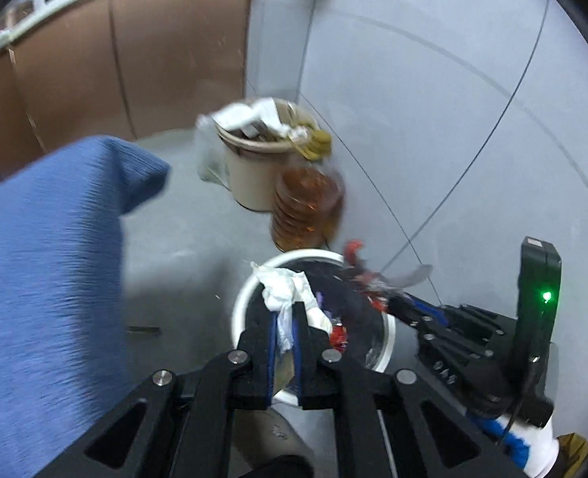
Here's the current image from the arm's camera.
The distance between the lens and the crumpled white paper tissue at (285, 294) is 4.9 inches.
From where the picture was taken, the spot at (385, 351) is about 12.4 inches away.
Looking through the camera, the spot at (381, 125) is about 15.6 inches away.
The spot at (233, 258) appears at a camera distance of 26.4 inches.
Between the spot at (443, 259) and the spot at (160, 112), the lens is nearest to the spot at (443, 259).
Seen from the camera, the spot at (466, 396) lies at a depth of 3.7 inches.
